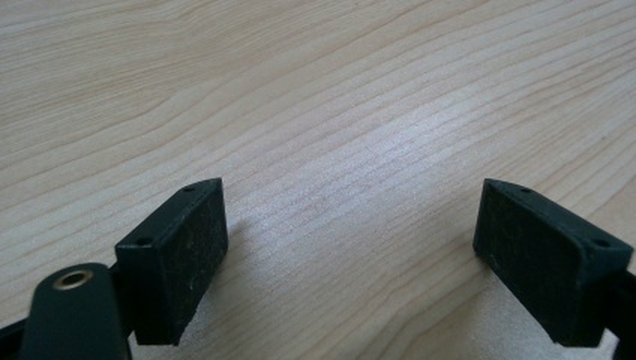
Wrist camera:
How far away from the viewer does point [101, 92] sit? Reply in plain English. Point [101, 92] has a depth from the camera of 13.5 cm.
What is the true 3D distance from point [120, 125] to point [101, 92]? Reply in plain English. The vector from point [120, 125] to point [101, 92] has a length of 2.2 cm.
What distance separates point [593, 87] from point [353, 290]? Reply in plain English. The 3D distance between point [593, 87] and point [353, 290] comes to 13.1 cm.
Which object lies further away from the lens, point [593, 87] or point [353, 290]? Reply in plain English. Of the two, point [593, 87] and point [353, 290], the farther is point [593, 87].
In this image, is point [237, 42] over 31 cm away from the camera? Reply YES or NO. NO
